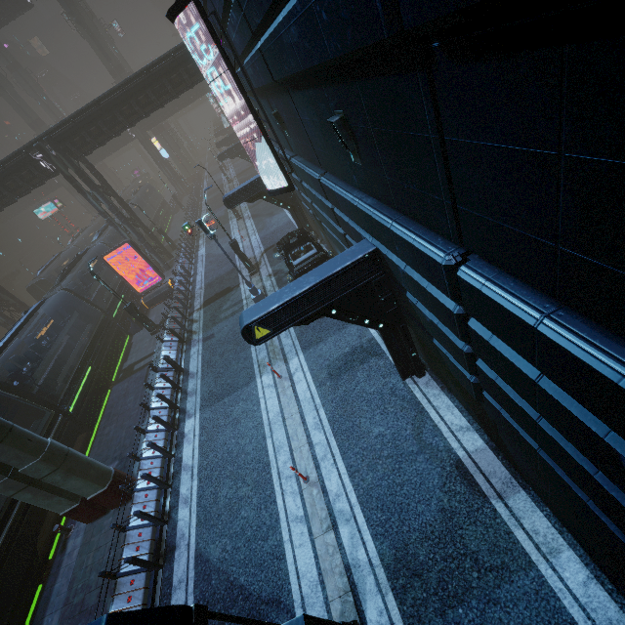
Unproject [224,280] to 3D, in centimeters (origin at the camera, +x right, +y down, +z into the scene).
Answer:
(-609, -219, 2153)

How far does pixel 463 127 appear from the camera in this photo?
2.73 metres

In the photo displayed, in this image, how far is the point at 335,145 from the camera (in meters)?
6.44

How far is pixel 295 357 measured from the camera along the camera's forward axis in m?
12.9

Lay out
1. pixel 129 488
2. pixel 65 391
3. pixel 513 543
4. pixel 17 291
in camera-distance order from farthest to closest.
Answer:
pixel 17 291
pixel 65 391
pixel 129 488
pixel 513 543

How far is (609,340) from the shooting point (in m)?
2.52

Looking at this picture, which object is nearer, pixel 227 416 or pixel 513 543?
pixel 513 543

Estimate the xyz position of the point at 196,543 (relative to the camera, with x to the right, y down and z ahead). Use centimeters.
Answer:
(-341, 681, 922)

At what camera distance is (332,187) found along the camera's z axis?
789cm

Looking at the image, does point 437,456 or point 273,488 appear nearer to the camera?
point 437,456

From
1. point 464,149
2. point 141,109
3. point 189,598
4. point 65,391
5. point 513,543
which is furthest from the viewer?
point 141,109

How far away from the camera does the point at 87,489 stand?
1054cm

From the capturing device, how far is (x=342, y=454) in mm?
9141

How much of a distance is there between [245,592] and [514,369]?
847 centimetres

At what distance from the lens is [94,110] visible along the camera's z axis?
68.7 feet

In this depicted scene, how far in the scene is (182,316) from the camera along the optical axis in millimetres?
19578

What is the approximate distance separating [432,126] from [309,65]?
276 centimetres

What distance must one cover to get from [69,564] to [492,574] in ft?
43.2

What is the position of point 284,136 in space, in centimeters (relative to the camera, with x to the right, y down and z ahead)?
(-103, -651, 1155)

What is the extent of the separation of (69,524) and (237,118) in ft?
114

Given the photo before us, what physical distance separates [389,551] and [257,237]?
2154 centimetres

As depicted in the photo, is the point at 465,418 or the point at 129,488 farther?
the point at 129,488

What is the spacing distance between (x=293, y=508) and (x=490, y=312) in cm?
788
